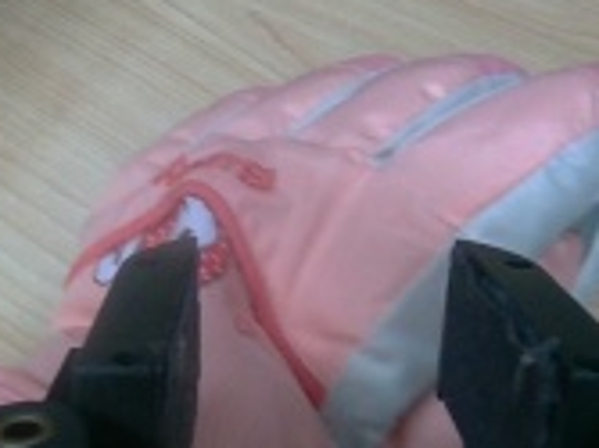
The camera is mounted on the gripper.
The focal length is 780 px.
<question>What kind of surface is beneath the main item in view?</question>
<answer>A light wood-grain surface</answer>
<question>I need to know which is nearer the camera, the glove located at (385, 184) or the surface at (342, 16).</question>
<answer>The glove located at (385, 184).</answer>
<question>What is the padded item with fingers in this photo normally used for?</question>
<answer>Keeping a hand warm</answer>
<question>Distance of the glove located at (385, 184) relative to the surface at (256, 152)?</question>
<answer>2.6 centimeters.</answer>
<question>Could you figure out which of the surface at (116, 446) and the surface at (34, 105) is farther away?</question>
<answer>The surface at (34, 105).</answer>
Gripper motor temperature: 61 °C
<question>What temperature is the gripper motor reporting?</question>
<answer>The gripper motor is reporting 61 °C.</answer>
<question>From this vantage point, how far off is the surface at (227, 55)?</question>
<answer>27.9 centimeters.</answer>
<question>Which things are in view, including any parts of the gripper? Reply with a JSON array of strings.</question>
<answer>["pink and grey glove", "wood-grain surface", "black gripper fingers"]</answer>
